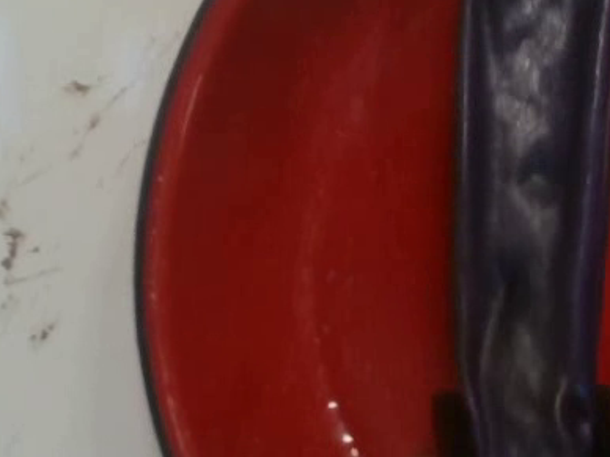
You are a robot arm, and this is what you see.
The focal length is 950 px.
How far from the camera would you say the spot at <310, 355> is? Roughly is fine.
23 centimeters

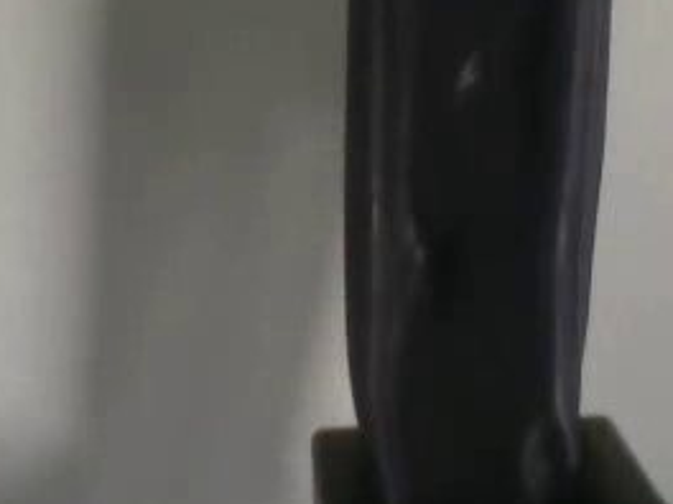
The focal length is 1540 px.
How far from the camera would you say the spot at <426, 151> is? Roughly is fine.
17 centimeters

